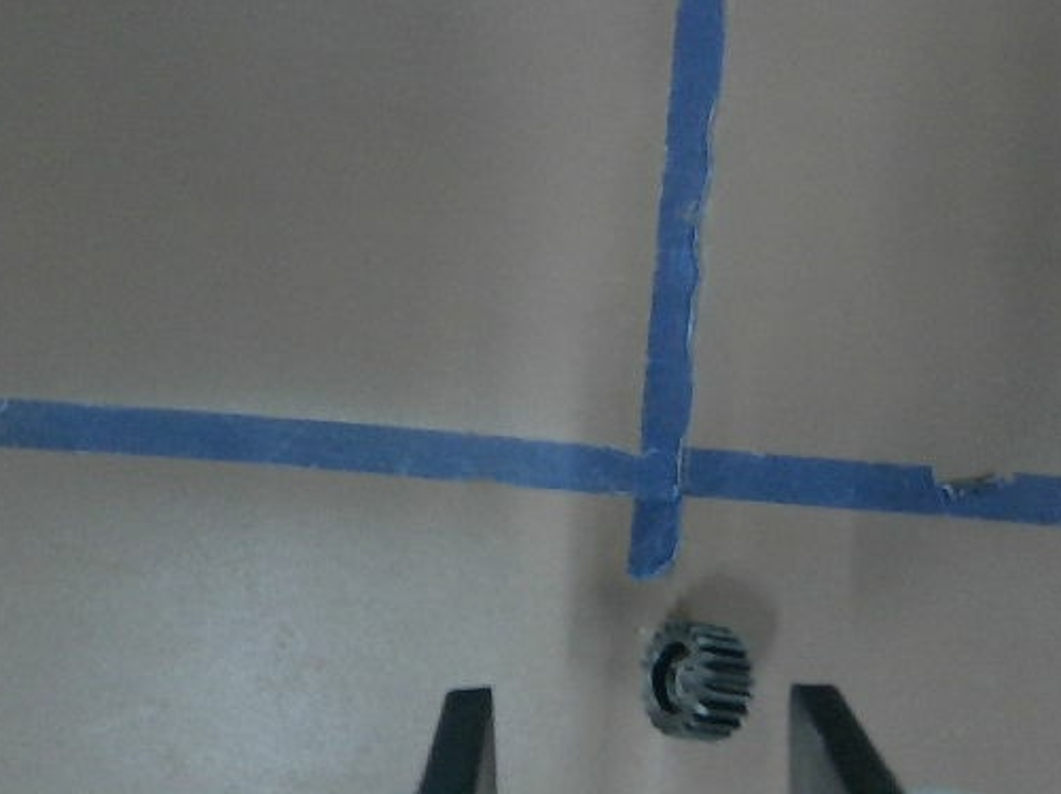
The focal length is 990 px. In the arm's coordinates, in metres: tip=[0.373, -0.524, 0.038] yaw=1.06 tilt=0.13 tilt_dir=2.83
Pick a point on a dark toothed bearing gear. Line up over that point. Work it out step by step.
Dark toothed bearing gear: at (697, 668)
Going straight down, the gripper lands at: (631, 669)
Offset right in the picture ≈ 0.013 m
Offset up in the picture ≈ 0.002 m
Picture right, in the arm's axes = (cos(yaw), sin(yaw)) = (cos(1.06), sin(1.06)) = (0.489, 0.872)
Picture up, in the arm's axes = (-sin(yaw), cos(yaw)) = (-0.872, 0.489)
Move = offset right * picture right + offset up * picture up = 0.013 * (0.489, 0.872) + 0.002 * (-0.872, 0.489) = (0.005, 0.012) m
New position = tip + move = (0.373, -0.524) + (0.005, 0.012) = (0.378, -0.512) m
Distance to move = sqrt(0.005^2 + 0.012^2) = 0.013 m
Lined up before moving (within 0.02 m)? 0.013 < 0.02, so yes
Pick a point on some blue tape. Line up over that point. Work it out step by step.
Blue tape: at (697, 47)
Going straight down, the gripper lands at: (631, 669)
Offset right in the picture ≈ 0.016 m
Offset up in the picture ≈ 0.126 m
Picture right, in the arm's axes = (cos(yaw), sin(yaw)) = (cos(1.06), sin(1.06)) = (0.489, 0.872)
Picture up, in the arm's axes = (-sin(yaw), cos(yaw)) = (-0.872, 0.489)
Move = offset right * picture right + offset up * picture up = 0.016 * (0.489, 0.872) + 0.126 * (-0.872, 0.489) = (-0.102, 0.076) m
New position = tip + move = (0.373, -0.524) + (-0.102, 0.076) = (0.271, -0.448) m
Distance to move = sqrt((-0.102)^2 + 0.076^2) = 0.127 m
Lined up before moving (within 0.02 m)? 0.127 >= 0.02, so no
